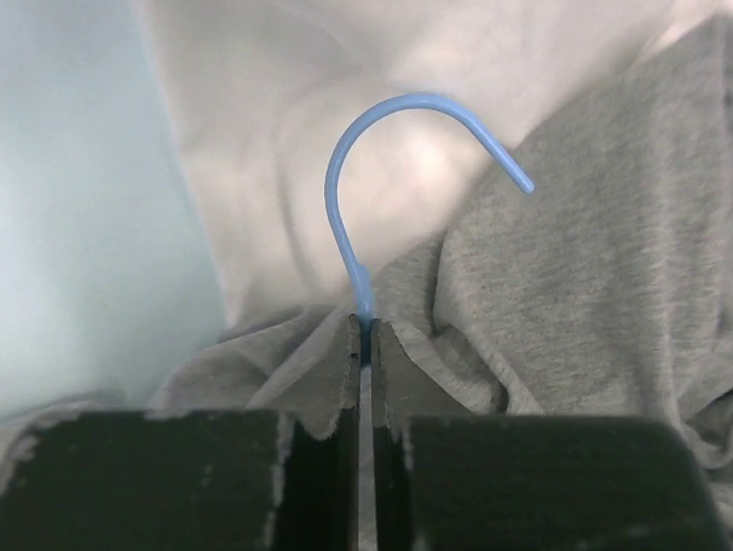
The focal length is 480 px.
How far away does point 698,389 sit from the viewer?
177 mm

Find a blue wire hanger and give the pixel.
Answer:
[415, 99]

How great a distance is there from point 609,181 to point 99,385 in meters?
0.22

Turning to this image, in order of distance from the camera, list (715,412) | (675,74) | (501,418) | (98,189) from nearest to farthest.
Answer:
(501,418), (675,74), (715,412), (98,189)

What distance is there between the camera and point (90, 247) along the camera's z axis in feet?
0.69

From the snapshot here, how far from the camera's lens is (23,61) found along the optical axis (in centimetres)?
21.4

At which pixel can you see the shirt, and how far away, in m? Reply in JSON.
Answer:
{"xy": [609, 251], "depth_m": 0.163}

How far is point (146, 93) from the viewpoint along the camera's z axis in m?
0.21

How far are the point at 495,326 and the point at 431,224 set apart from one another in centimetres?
5.2

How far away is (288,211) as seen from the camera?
189mm

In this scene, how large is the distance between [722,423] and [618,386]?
0.06 meters

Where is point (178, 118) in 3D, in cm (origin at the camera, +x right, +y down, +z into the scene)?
(-8.5, -7.1, 21.3)

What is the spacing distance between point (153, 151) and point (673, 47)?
20.7cm

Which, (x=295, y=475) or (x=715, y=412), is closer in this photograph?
(x=295, y=475)

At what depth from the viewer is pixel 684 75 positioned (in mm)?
149

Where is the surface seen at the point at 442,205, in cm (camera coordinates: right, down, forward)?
(3.2, -2.9, 19.9)

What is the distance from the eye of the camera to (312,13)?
216 millimetres

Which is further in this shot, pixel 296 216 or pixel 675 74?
pixel 296 216

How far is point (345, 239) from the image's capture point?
0.15 metres
